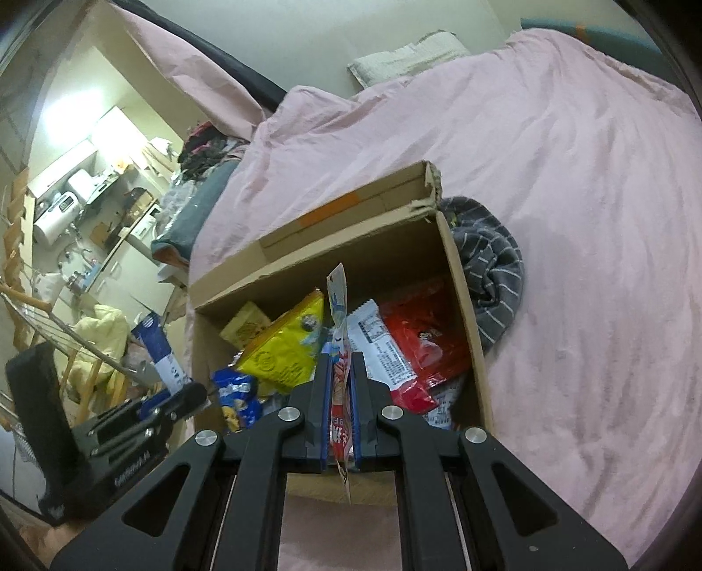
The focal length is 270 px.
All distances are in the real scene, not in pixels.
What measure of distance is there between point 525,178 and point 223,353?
469 mm

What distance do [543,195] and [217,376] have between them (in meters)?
0.452

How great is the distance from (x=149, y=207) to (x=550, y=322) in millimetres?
3257

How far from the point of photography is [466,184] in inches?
13.96

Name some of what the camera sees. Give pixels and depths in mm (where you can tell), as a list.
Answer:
- red bag [423, 338]: 194 mm
- pillow [407, 57]
- grey striped cloth [491, 277]: 229 mm

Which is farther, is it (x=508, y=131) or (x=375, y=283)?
(x=508, y=131)

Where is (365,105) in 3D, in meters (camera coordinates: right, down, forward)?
(0.087, -0.644, 0.774)

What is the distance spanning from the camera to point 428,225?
175mm

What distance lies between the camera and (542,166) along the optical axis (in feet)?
0.921

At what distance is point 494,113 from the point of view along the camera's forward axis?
0.408 metres

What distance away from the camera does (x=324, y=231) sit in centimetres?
38.9

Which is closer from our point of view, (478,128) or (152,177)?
(478,128)

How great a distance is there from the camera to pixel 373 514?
187 mm

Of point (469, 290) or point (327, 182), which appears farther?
point (327, 182)

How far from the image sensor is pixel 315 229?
39.2 centimetres

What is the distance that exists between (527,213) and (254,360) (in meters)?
0.343

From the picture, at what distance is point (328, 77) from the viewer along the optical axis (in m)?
1.146

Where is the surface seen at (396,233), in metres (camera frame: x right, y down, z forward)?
(0.040, -0.041, 0.186)
